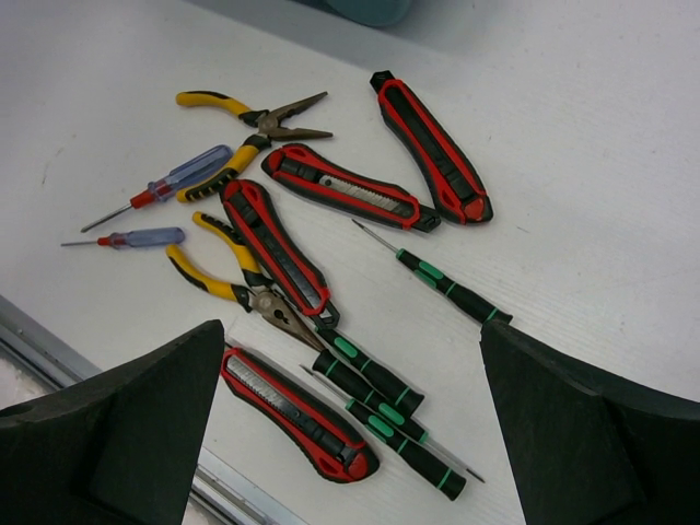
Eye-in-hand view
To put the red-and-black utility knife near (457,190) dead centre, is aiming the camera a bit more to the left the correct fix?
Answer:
No
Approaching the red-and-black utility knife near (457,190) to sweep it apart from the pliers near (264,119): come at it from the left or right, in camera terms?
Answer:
Left
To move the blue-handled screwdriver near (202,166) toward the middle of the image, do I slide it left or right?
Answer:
Right
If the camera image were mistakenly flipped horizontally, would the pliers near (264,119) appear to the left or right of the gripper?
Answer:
Right
